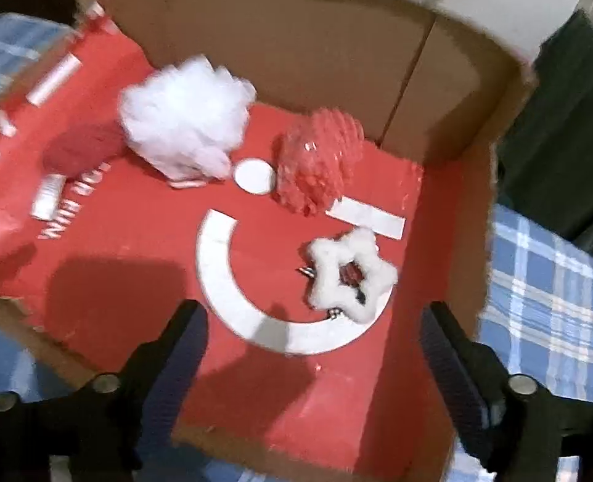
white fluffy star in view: Yep
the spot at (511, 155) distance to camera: 1003 mm
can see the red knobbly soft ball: Yep
